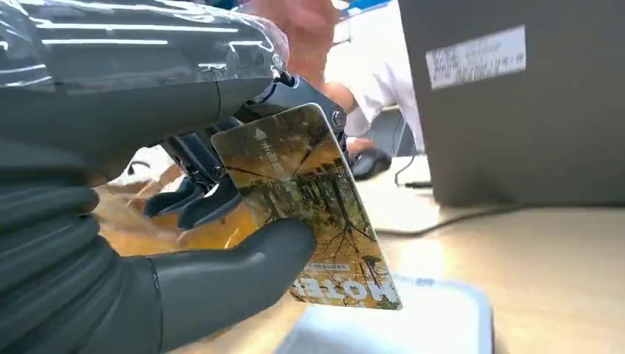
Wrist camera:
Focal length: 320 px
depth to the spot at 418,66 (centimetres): 28
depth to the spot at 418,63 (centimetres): 28
